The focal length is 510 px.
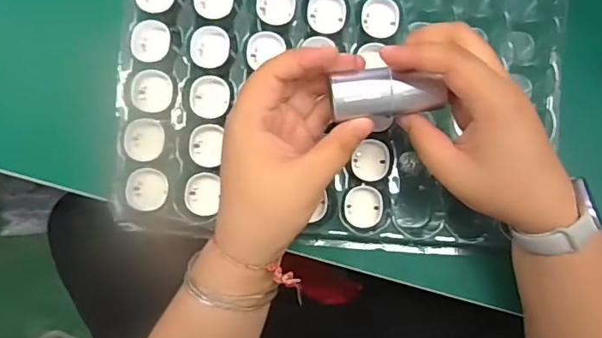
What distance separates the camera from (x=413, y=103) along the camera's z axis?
1.030ft

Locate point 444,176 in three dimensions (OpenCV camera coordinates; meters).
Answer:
(0.089, 0.005, 0.304)

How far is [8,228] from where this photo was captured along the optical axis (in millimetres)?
1151

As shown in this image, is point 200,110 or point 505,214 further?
point 200,110

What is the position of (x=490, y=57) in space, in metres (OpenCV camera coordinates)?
(0.110, -0.064, 0.285)

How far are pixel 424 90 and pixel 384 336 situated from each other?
0.949 feet

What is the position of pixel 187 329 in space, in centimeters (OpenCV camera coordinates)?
(-7.8, 11.3, 36.5)

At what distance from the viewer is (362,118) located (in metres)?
0.32

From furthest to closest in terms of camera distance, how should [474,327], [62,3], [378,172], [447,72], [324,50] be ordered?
1. [62,3]
2. [474,327]
3. [378,172]
4. [324,50]
5. [447,72]

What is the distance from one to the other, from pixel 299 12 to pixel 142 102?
0.13m

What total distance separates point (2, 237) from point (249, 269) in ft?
3.33

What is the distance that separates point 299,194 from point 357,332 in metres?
0.26

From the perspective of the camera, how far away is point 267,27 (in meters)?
0.39

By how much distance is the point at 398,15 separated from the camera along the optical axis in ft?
1.27

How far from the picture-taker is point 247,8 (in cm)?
39.2

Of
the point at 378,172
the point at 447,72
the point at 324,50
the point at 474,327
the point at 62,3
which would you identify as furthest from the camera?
the point at 62,3

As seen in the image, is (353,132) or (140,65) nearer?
(353,132)

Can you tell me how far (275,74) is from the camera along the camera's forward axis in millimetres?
303

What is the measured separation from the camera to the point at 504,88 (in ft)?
0.90

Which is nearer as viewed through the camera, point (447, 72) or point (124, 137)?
point (447, 72)

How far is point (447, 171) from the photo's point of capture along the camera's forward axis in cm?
30.2

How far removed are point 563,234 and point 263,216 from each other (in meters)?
0.18

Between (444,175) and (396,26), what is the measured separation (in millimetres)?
142
